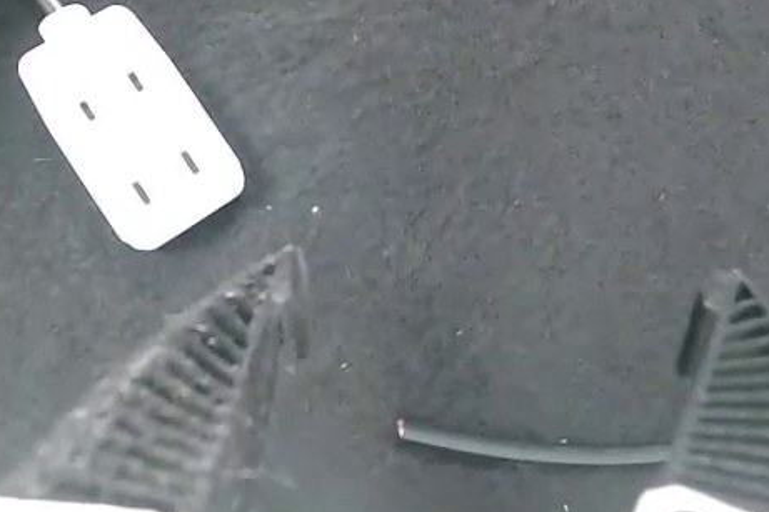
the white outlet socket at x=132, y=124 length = 5.8 cm.
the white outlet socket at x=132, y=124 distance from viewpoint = 16.9 cm.
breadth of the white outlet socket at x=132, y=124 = 3.1 cm.
